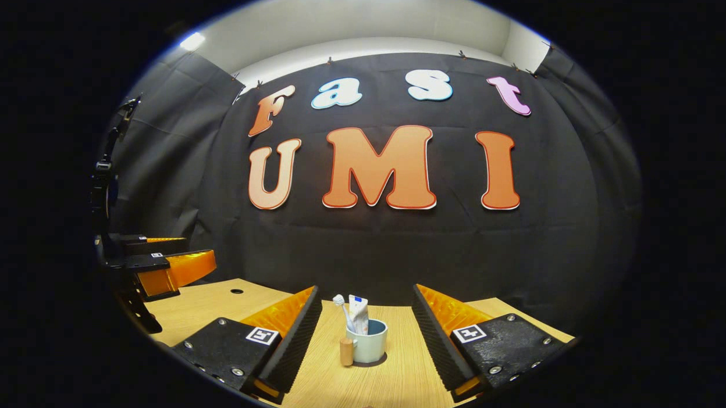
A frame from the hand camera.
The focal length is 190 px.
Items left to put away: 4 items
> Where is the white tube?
The white tube is in the pale blue-green cup.
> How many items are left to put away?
4 items
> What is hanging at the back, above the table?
a black curtain with letters
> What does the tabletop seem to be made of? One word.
Wood
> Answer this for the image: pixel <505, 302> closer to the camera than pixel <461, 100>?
yes
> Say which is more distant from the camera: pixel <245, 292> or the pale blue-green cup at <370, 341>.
pixel <245, 292>
